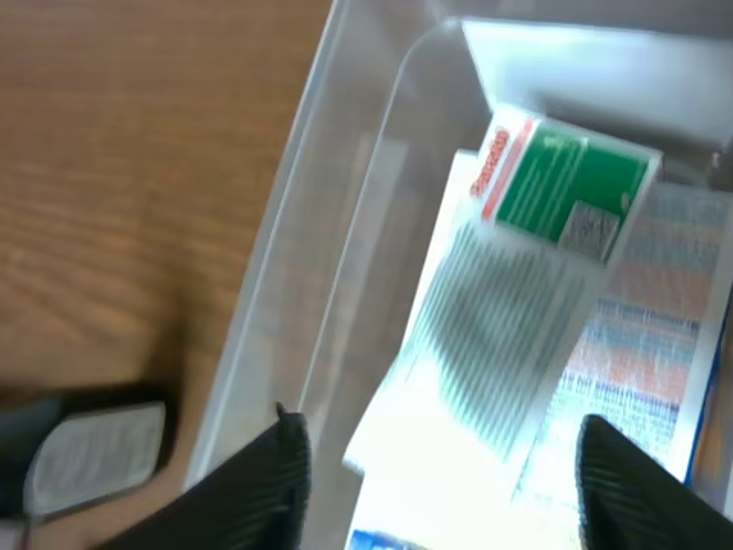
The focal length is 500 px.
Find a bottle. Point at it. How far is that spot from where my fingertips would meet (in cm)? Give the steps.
Where the fingertips would meet: at (441, 455), depth ~ 9.5 cm
Bottle: at (69, 449), depth ~ 18.8 cm
Ahead = object depth - fingertip depth = 18.8 - 9.5 = 9.3 cm
Right of the fingertips ~ -14.3 cm
Down from the fingertips ~ 3.3 cm
Distance = sqrt(ahead**2 + right**2 + down**2) = sqrt(9.3**2 + (-14.3)**2 + 3.3**2) = 17.4 cm
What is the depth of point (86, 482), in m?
0.194
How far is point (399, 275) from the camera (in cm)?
21.0
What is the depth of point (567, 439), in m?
0.157
